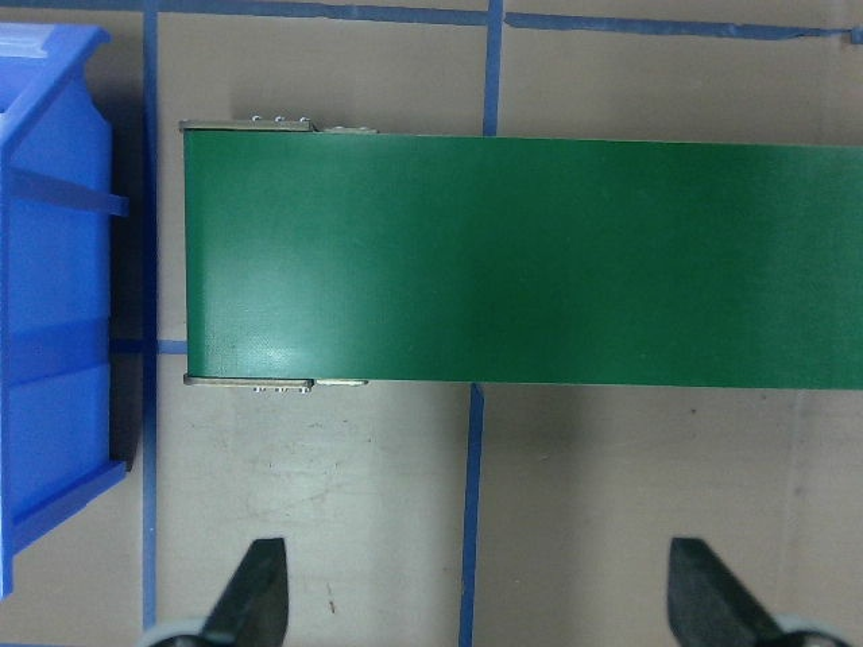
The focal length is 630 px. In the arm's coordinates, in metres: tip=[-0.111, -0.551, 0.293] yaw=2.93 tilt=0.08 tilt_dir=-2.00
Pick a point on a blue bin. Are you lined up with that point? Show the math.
Blue bin: at (58, 205)
Where the gripper would land: (449, 387)
Error right in the picture ≈ -0.225 m
Error up in the picture ≈ 0.125 m
Picture right, in the arm's axes = (cos(yaw), sin(yaw)) = (cos(2.93), sin(2.93)) = (-0.978, 0.210)
Picture up, in the arm's axes = (-sin(yaw), cos(yaw)) = (-0.210, -0.978)
Move = error right × picture right + error up × picture up = -0.225 × (-0.978, 0.210) + 0.125 × (-0.210, -0.978) = (0.194, -0.169) m
New position = tip + move = (-0.111, -0.551) + (0.194, -0.169) = (0.083, -0.720) m
Distance to move = √(0.194² + (-0.169)²) = 0.257 m
Lined up (within 0.02 m)? 0.257 ≥ 0.02, so no
